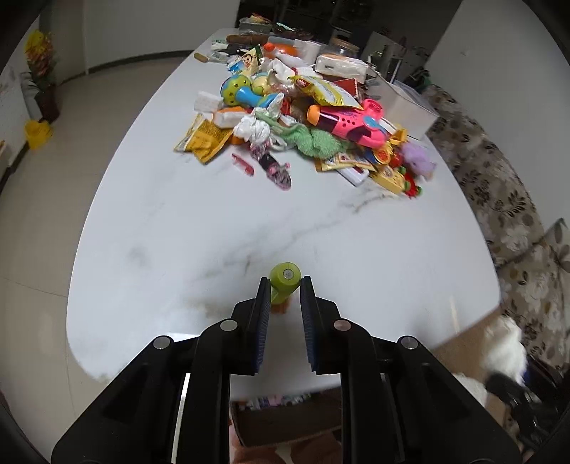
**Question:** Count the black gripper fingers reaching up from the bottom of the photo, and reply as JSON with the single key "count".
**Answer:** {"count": 2}

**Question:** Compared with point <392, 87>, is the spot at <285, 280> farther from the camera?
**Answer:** no

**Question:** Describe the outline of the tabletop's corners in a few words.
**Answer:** Rounded corners

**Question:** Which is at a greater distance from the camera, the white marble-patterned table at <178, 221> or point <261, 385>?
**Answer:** white marble-patterned table at <178, 221>

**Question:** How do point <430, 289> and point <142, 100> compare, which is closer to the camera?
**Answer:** point <430, 289>

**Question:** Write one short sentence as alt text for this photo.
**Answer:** A black gripper holds a small green object over a white table with a colourful pile of toys and packets at the far end.

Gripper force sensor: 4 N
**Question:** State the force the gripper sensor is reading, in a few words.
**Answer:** 4 N

